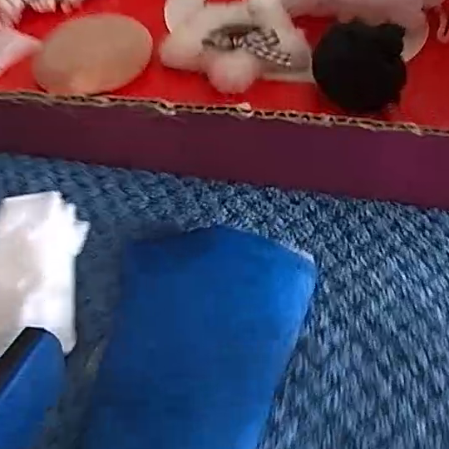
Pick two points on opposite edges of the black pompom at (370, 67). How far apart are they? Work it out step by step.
Real size: about 3.6 cm
Edge pixels: (312, 67), (406, 67)
Size in the image = 406 - 312 = 94 px
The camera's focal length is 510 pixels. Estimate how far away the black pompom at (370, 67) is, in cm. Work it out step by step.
Depth = focal length * real size / size in the image = 510 * 3.6 / 94 = 19.5 cm
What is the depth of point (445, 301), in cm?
14.1
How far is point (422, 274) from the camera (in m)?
0.147
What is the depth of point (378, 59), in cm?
17.8
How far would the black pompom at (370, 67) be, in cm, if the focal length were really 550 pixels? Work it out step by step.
Depth = focal length * real size / size in the image = 550 * 3.6 / 94 = 21.1 cm
